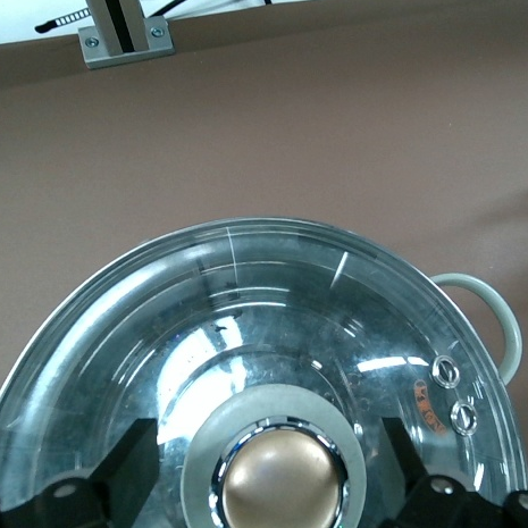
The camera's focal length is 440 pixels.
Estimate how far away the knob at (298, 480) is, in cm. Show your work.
Physical size: about 3.8 cm
Edge pixels: (223, 480), (341, 480)
Size in the image = 341 - 223 = 118 px
Depth = focal length * physical size / size in the image = 440 * 3.8 / 118 = 14.2 cm
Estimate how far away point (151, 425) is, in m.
0.147
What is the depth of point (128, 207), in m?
0.365
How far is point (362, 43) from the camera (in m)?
0.445
